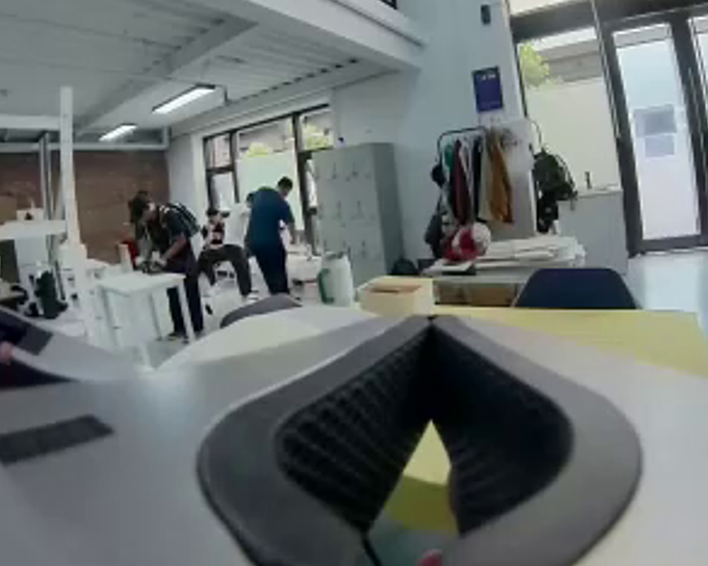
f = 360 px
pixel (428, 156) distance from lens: 3.7 meters
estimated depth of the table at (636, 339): 0.8 meters
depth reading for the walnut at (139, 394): Not found
